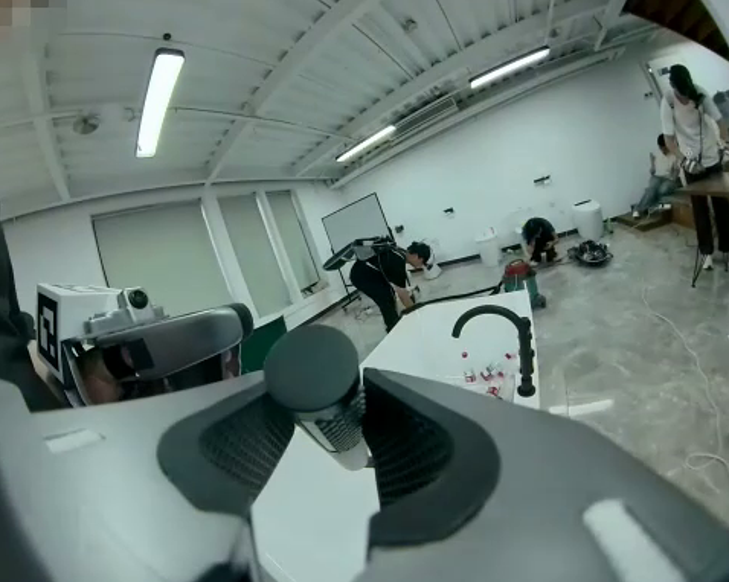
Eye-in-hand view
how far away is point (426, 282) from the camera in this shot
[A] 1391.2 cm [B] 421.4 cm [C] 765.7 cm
B
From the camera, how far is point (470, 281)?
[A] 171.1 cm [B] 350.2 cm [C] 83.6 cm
B
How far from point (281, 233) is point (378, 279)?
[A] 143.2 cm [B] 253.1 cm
B
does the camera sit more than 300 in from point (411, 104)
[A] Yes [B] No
B
